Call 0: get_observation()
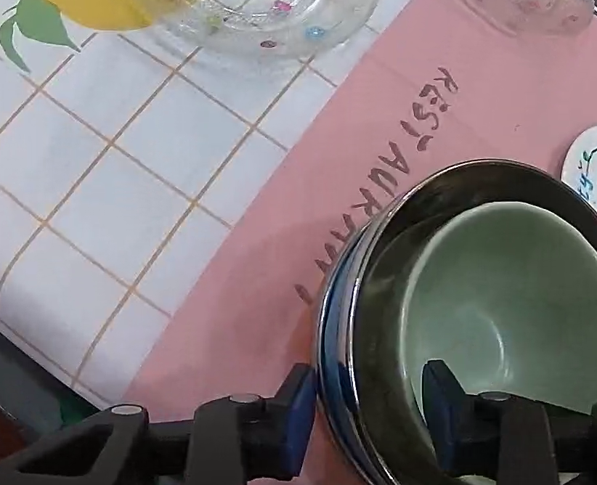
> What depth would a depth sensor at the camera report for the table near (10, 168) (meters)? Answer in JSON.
{"answer_m": 0.221}
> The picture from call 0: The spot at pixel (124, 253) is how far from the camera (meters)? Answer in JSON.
{"answer_m": 0.226}
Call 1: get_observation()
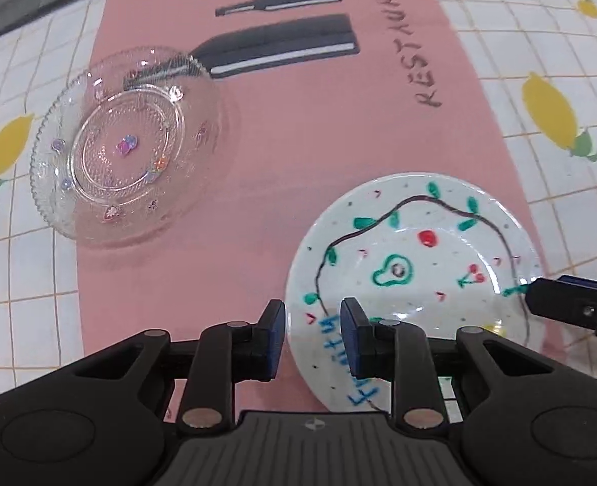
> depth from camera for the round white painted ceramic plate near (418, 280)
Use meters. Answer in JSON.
{"answer_m": 0.195}
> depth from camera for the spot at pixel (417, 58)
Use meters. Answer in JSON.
{"answer_m": 0.236}
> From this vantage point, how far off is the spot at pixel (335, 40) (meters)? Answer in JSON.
{"answer_m": 0.243}
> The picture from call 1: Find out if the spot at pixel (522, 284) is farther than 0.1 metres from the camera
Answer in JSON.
{"answer": true}
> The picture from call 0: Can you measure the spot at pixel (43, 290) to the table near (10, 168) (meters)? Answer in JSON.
{"answer_m": 0.058}
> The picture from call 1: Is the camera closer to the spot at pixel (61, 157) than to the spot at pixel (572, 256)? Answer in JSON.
{"answer": false}
